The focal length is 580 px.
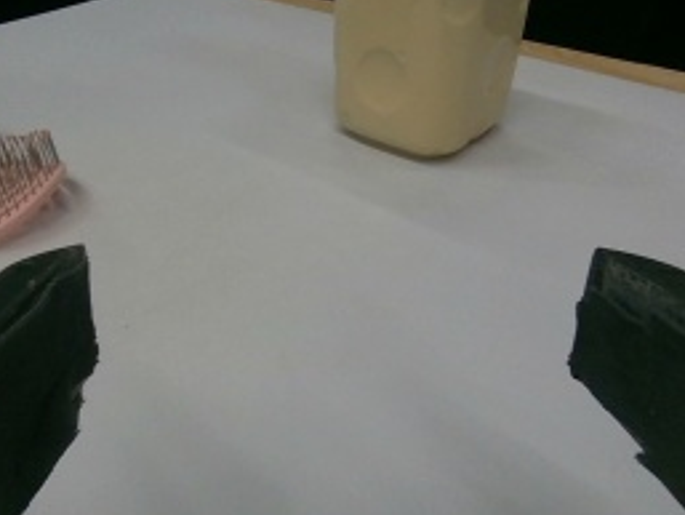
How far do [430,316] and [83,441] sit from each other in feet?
0.431

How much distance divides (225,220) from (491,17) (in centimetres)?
15.9

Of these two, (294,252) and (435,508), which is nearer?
(435,508)

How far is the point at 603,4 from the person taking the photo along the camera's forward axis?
5.557 feet

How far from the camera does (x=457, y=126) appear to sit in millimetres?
307

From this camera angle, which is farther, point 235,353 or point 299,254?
point 299,254

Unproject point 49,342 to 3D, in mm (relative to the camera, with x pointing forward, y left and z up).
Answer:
(74, 40, -12)

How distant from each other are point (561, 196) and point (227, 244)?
6.54 inches

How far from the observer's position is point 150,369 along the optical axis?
0.201m

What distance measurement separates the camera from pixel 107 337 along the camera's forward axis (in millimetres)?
213

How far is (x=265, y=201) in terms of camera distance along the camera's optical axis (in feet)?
0.949

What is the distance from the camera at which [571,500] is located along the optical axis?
17.3 cm

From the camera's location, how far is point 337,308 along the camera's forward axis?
0.230m

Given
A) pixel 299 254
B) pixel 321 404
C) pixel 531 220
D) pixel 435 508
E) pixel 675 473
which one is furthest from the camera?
pixel 531 220

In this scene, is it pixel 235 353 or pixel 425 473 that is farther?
pixel 235 353

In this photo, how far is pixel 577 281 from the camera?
0.248 metres

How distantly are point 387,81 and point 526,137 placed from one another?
9.8cm

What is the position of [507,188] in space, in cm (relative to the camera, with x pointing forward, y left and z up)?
(30.3, -8.2, 3.5)

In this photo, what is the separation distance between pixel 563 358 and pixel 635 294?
145mm

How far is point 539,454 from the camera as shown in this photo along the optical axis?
0.183 metres

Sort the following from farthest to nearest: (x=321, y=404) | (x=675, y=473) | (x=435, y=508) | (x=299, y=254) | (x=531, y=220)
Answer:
(x=531, y=220) > (x=299, y=254) > (x=321, y=404) > (x=435, y=508) > (x=675, y=473)

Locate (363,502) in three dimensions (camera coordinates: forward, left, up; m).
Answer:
(0.168, -0.006, -0.070)
